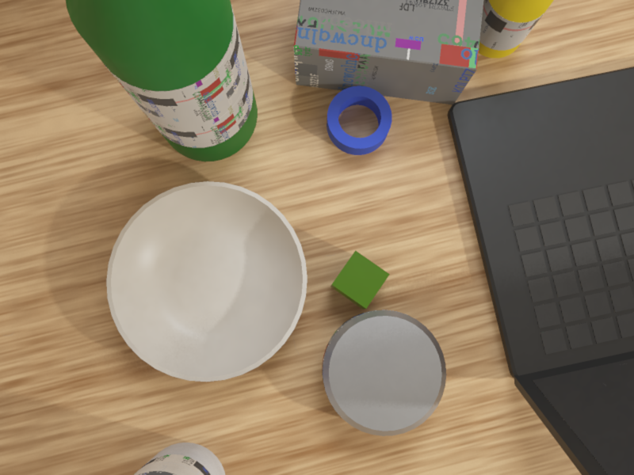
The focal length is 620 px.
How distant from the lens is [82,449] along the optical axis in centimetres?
44.9

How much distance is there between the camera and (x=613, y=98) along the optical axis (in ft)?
1.55

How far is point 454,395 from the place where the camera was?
0.46 metres

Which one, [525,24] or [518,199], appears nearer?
[525,24]

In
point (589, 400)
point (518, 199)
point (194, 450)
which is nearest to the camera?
point (589, 400)

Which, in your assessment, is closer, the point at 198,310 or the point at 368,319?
the point at 368,319

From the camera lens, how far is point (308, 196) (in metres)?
0.47

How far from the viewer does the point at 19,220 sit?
47.0cm

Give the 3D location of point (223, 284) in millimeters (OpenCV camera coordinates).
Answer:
(-69, 35, 461)

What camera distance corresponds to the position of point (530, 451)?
45.2cm

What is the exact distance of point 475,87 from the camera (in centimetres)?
48.6

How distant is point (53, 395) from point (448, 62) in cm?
36.5

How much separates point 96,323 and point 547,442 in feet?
1.12

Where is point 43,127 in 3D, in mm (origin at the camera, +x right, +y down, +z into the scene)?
(-211, -84, 479)

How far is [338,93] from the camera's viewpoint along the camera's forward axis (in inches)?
19.08

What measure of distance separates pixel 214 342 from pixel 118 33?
24.2 centimetres

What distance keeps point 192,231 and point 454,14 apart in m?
0.24
